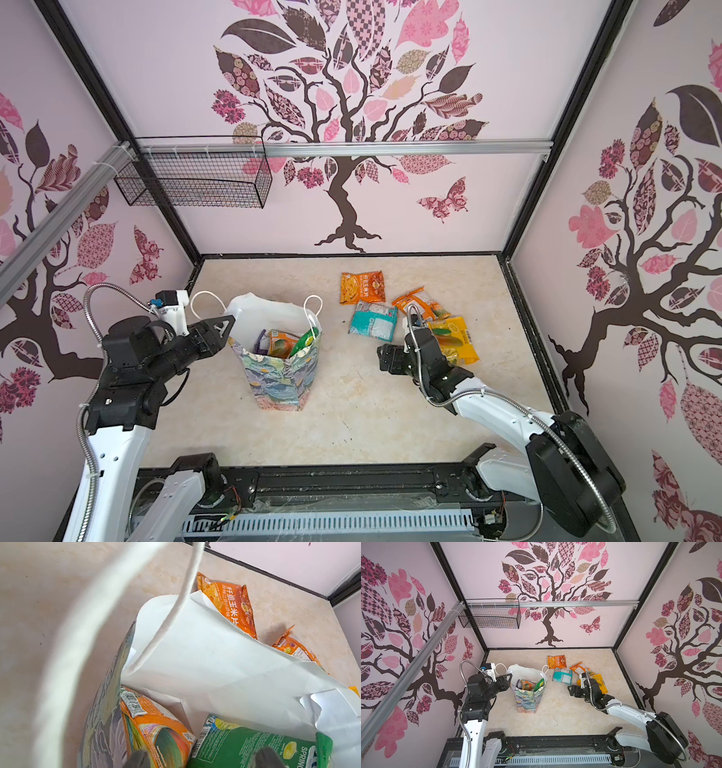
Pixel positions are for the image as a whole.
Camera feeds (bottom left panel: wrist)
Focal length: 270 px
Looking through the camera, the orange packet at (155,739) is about 27.9 cm away.
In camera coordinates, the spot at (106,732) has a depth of 18.4 cm.
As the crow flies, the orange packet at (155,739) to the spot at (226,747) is 7.0 cm.
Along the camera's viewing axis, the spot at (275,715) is 26.7 cm out.
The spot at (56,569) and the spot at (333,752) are 43.0 cm apart.
